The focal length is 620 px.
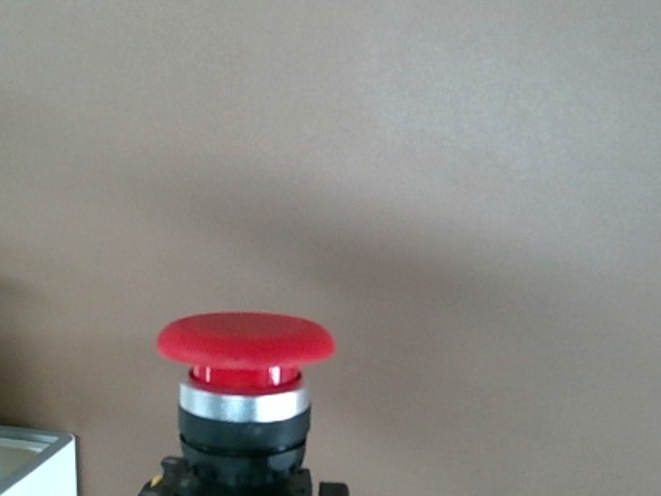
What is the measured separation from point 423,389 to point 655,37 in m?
0.255

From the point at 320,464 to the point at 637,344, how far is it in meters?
0.228

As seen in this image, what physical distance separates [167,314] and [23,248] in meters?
0.124

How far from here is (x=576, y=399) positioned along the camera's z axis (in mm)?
411

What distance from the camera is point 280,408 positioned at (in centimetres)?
13.3

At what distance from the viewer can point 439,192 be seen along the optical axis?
1.337 feet

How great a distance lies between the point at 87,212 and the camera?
0.446 m

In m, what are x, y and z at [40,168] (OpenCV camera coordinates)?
(-0.213, -0.058, 0.447)

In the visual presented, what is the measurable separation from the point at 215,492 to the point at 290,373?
3.2 cm

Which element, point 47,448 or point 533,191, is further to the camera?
point 47,448

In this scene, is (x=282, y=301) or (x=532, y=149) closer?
(x=532, y=149)

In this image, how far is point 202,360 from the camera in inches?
5.33

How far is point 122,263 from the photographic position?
17.58 inches

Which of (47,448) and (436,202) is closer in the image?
(436,202)

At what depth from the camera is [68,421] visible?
1.544 ft

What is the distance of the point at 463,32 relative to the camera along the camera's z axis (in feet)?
1.292

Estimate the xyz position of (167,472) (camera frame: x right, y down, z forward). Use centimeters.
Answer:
(-4.0, 5.5, 14.7)
